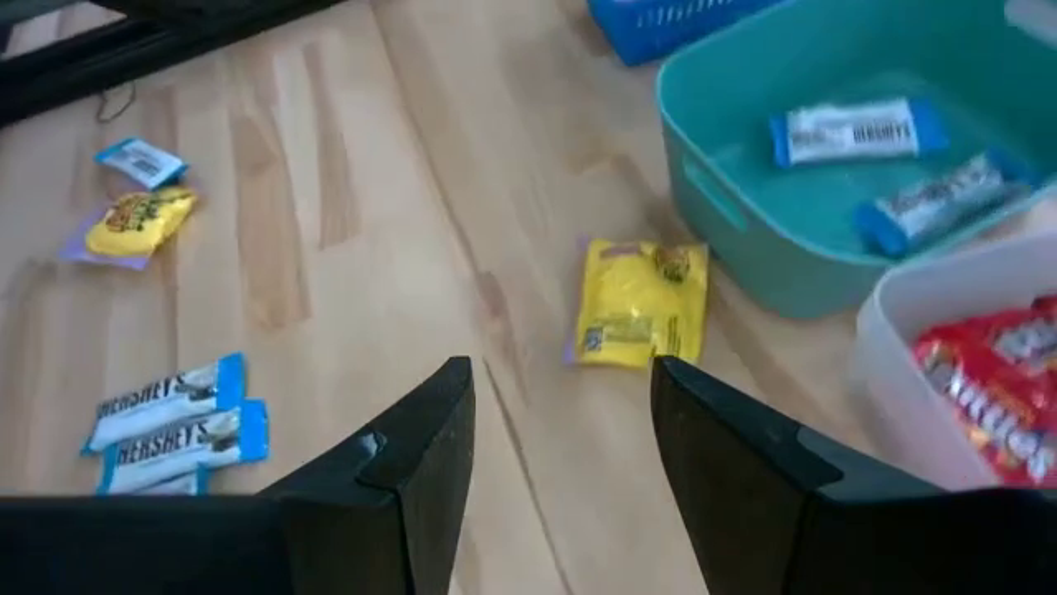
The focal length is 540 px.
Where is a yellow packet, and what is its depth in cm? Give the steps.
Pixel: (639, 321)
Edges: (581, 300), (703, 308)
Apparent size = sqrt((703 - 581)^2 + (308 - 300)^2) = 122 px
True size ≈ 6.3 cm
Depth = focal length * true size / apparent size = 540 * 6.3 / 122 = 27.9 cm
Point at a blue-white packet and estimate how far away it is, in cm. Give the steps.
Pixel: (882, 129)
Edges: (773, 139), (940, 123)
Apparent size = sqrt((940 - 773)^2 + (139 - 123)^2) = 168 px
True size ≈ 9.0 cm
Depth = focal length * true size / apparent size = 540 * 9.0 / 168 = 28.9 cm
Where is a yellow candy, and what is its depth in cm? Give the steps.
Pixel: (144, 215)
Edges: (107, 254), (173, 187)
Apparent size = sqrt((173 - 107)^2 + (254 - 187)^2) = 94 px
True size ≈ 6.2 cm
Depth = focal length * true size / apparent size = 540 * 6.2 / 94 = 35.6 cm
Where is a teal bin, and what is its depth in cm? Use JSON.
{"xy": [820, 50], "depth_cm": 30.5}
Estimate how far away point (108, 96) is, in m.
0.483
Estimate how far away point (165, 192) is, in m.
0.380
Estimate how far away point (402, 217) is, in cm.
35.1
